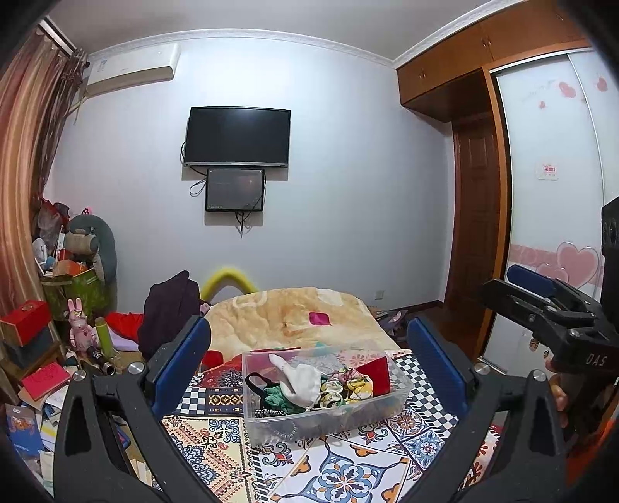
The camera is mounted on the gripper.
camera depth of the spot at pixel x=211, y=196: 145 cm.
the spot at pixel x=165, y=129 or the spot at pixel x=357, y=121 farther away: The spot at pixel x=357, y=121.
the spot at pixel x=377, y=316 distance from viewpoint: 167 cm.
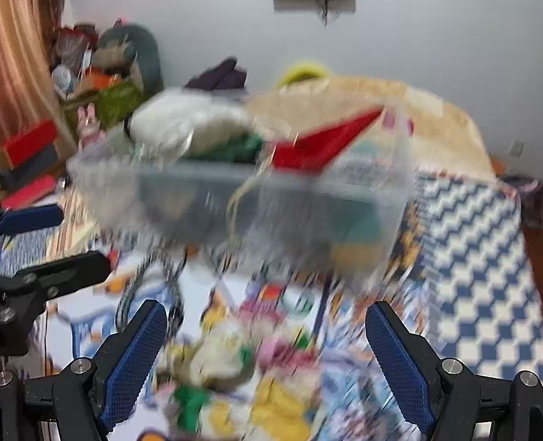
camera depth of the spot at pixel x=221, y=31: 140 cm.
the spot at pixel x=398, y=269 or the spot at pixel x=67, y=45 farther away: The spot at pixel x=67, y=45.
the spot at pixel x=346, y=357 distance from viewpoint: 14 cm.
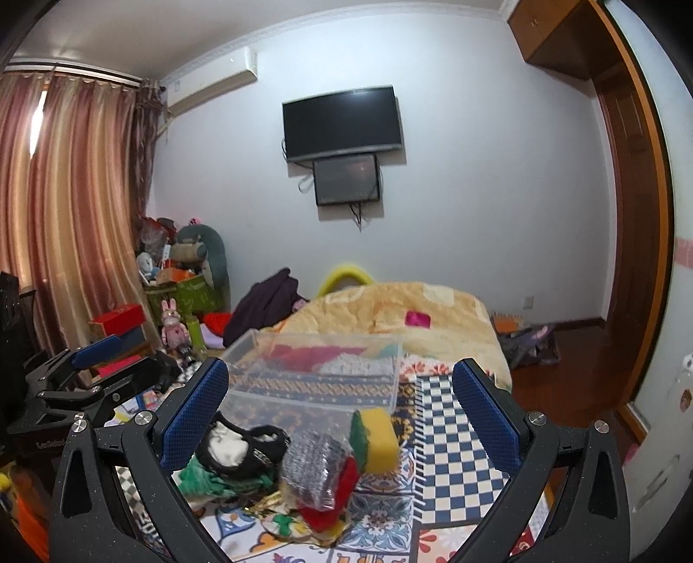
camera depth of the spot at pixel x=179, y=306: 154 cm.
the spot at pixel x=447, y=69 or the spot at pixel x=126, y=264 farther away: The spot at pixel x=126, y=264.
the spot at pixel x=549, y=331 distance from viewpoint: 116 cm.
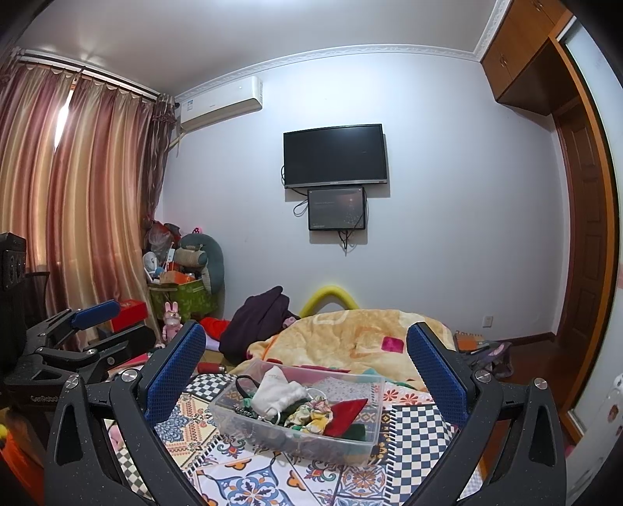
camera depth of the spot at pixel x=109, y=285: 142 cm.
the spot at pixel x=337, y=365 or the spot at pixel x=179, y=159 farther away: The spot at pixel x=179, y=159.
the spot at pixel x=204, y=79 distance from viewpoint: 173 cm.
